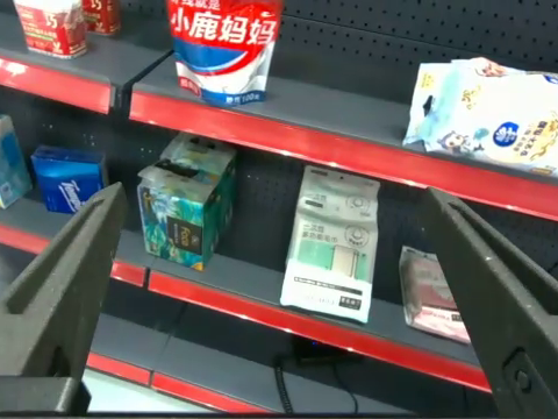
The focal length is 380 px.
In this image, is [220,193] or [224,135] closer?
[224,135]

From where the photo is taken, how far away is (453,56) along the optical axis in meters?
0.709

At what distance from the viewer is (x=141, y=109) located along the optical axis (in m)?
0.534

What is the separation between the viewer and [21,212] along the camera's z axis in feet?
2.973

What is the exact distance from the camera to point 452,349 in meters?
0.764

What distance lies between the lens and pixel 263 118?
0.511m

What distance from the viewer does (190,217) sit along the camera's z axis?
0.713 m

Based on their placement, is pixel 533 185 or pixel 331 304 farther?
pixel 331 304

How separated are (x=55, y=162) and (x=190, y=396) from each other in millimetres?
688

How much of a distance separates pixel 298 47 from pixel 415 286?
544 mm

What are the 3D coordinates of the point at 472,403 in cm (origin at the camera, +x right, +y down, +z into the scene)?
(53.2, 53.6, 109.6)

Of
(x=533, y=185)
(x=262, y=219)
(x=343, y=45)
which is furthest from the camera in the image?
(x=262, y=219)

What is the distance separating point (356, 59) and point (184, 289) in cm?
57.0

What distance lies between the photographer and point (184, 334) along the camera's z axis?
3.576ft

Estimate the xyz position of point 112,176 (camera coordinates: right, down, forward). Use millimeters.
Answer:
(-441, -87, 971)

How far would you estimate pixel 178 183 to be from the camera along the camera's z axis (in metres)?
0.702

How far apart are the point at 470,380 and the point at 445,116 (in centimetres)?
53.6

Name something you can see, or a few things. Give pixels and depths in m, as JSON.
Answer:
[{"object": "green box", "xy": [185, 210], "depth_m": 0.702}]
